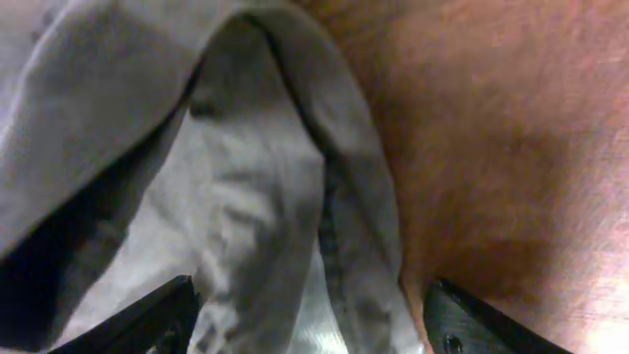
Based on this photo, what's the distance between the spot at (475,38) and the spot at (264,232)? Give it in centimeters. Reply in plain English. Best guess: 8.5 centimetres.
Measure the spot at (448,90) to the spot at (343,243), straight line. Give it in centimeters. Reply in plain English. Somewhere around 5.4 centimetres.
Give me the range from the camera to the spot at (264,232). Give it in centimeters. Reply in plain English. Looks like 11.0 centimetres.
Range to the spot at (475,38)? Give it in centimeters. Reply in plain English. It's roughly 8.4 centimetres from the lens.
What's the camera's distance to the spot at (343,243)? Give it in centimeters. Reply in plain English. 10.0 centimetres from the camera.
